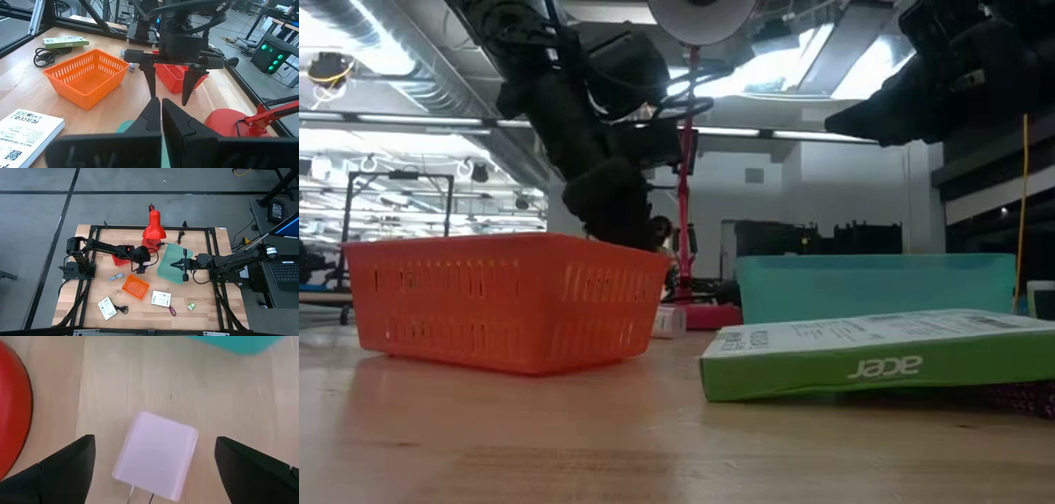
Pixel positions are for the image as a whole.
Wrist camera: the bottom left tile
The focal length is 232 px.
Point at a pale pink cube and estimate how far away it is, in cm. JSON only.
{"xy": [156, 454], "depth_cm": 13.5}
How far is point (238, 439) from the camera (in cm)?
15.3
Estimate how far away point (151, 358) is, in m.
0.174
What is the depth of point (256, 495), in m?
0.075
